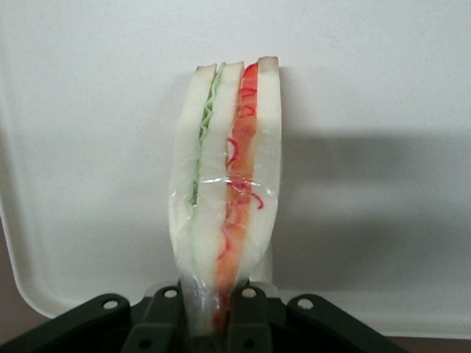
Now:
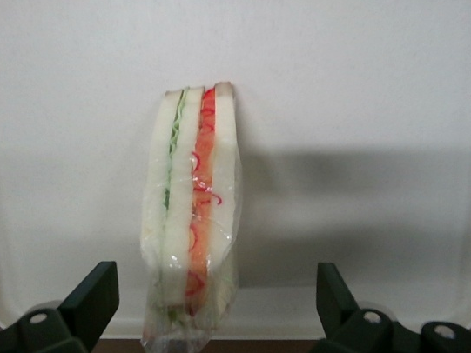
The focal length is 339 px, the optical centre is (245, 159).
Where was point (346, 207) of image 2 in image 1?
[404, 192]
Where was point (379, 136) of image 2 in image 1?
[448, 112]
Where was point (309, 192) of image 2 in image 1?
[364, 175]
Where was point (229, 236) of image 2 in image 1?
moved
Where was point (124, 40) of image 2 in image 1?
[161, 1]
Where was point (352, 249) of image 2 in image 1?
[408, 238]
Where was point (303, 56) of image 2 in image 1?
[365, 18]
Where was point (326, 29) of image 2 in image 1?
out of view
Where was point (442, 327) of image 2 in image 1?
on the gripper
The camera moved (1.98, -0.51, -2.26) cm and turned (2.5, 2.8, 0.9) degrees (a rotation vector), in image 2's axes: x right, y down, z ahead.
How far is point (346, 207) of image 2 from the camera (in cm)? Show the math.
Same point in image 1: (404, 192)
Lens distortion: small
With the camera's turn undone = (404, 192) rotated by (-2.5, -2.8, -0.9) degrees = (386, 204)
Shift in x = 386 − 346 = 40 px
Pixels from centre = 386 − 245 = 141 px
Depth = (focal length × move right − pixels from centre × move ahead) / shift = (339 × 1.98 − 141 × (-2.26)) / 40 = (671.22 − (-318.66)) / 40 = 989.88 / 40 = 24.7 cm
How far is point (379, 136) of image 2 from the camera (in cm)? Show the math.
Same point in image 1: (448, 112)
Lens distortion: small
With the camera's turn undone = (448, 112) rotated by (-2.5, -2.8, -0.9) degrees = (425, 125)
Shift in x = 425 − 379 = 46 px
Pixels from centre = 425 − 245 = 180 px
Depth = (focal length × move right − pixels from centre × move ahead) / shift = (339 × 1.98 − 180 × (-2.26)) / 46 = (671.22 − (-406.8)) / 46 = 1078.02 / 46 = 23.4 cm
